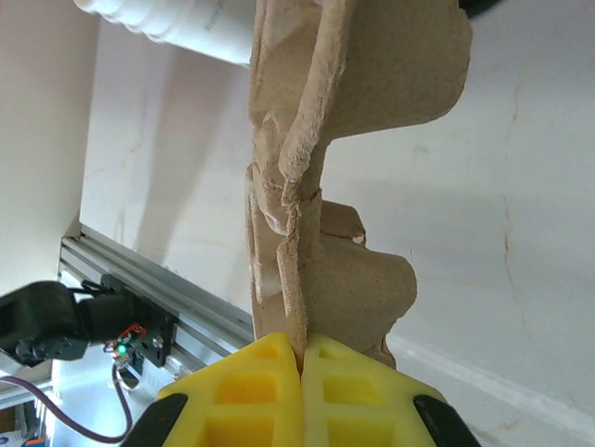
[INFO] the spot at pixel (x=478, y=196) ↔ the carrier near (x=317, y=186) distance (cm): 17.5
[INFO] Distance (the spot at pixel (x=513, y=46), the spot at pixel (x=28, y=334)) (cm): 49.4
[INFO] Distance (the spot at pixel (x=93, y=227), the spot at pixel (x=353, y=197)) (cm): 51.1
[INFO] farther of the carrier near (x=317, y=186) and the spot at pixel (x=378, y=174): spot at pixel (x=378, y=174)
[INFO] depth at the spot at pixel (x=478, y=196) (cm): 22.6
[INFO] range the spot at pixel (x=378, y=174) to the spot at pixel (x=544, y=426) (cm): 18.1
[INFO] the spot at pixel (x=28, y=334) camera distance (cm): 37.9
